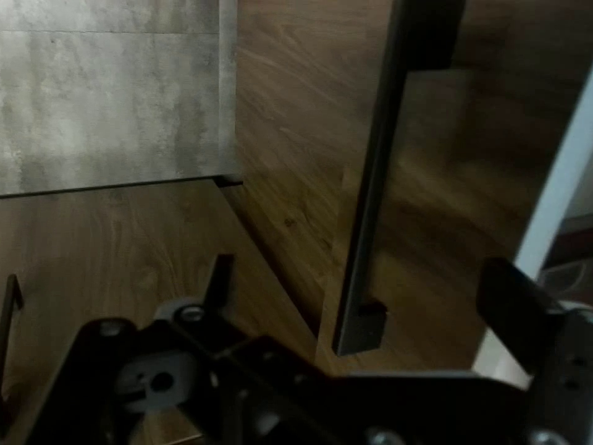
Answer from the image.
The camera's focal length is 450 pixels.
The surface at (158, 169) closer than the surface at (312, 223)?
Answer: no
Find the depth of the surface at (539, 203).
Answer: 19.4 centimetres
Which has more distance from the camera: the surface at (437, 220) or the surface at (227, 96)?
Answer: the surface at (227, 96)
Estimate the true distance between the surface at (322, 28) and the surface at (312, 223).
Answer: 24.5 centimetres
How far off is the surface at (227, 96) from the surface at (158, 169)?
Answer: 21.6 centimetres
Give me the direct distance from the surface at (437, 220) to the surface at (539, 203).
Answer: 6.1 centimetres
